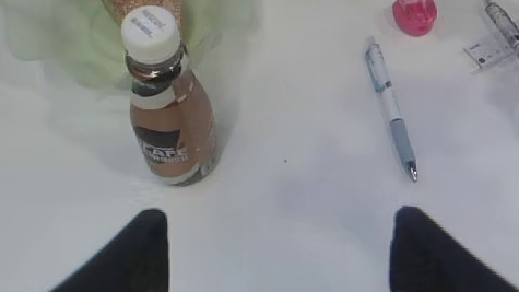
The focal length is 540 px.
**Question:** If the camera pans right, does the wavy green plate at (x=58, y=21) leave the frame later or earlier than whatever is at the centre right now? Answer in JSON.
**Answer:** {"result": "earlier"}

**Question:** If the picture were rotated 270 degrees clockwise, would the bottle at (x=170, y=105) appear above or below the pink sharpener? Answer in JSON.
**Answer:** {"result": "below"}

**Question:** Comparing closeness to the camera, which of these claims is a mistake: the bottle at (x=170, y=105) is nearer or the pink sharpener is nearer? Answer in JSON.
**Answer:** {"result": "the pink sharpener is nearer"}

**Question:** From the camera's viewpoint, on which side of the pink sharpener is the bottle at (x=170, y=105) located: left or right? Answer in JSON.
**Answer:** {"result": "left"}

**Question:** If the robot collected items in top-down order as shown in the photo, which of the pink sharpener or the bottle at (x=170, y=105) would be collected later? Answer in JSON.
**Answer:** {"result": "the bottle"}

